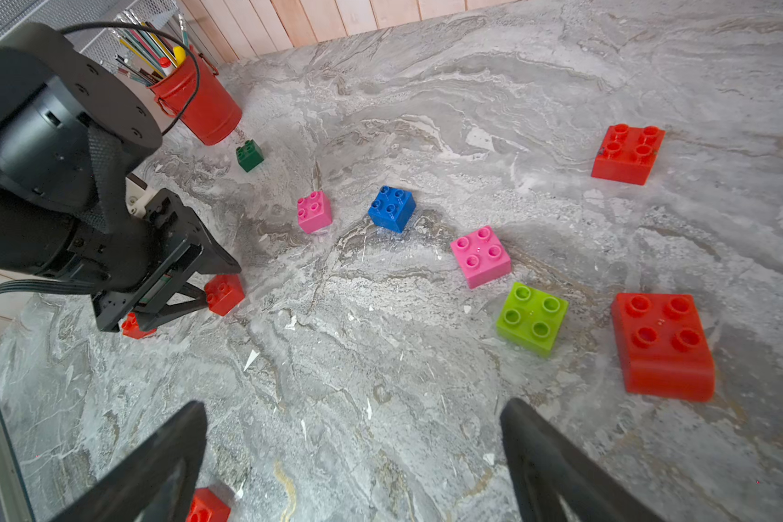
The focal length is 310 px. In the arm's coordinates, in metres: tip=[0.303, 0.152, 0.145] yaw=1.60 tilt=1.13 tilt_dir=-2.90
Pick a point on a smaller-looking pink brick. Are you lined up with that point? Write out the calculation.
Smaller-looking pink brick: at (482, 256)
Spot straight below the gripper: (447, 450)
Error right in the image ≈ 0.048 m
Error up in the image ≈ 0.111 m
Image right, in the arm's axes = (cos(yaw), sin(yaw)) = (cos(1.60), sin(1.60)) = (-0.029, 1.000)
Image up, in the arm's axes = (-sin(yaw), cos(yaw)) = (-1.000, -0.029)
Move = error right * image right + error up * image up = 0.048 * (-0.029, 1.000) + 0.111 * (-1.000, -0.029) = (-0.112, 0.045) m
New position = tip + move = (0.303, 0.152) + (-0.112, 0.045) = (0.191, 0.197) m
Distance to move = sqrt((-0.112)^2 + 0.045^2) = 0.121 m
Lined up (within 0.02 m)? 0.121 >= 0.02, so no
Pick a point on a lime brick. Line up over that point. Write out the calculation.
Lime brick: at (531, 318)
Spot straight below the gripper: (447, 450)
Error right in the image ≈ 0.067 m
Error up in the image ≈ 0.063 m
Image right, in the arm's axes = (cos(yaw), sin(yaw)) = (cos(1.60), sin(1.60)) = (-0.029, 1.000)
Image up, in the arm's axes = (-sin(yaw), cos(yaw)) = (-1.000, -0.029)
Move = error right * image right + error up * image up = 0.067 * (-0.029, 1.000) + 0.063 * (-1.000, -0.029) = (-0.065, 0.065) m
New position = tip + move = (0.303, 0.152) + (-0.065, 0.065) = (0.238, 0.217) m
Distance to move = sqrt((-0.065)^2 + 0.065^2) = 0.092 m
Lined up before moving (within 0.02 m)? 0.092 >= 0.02, so no
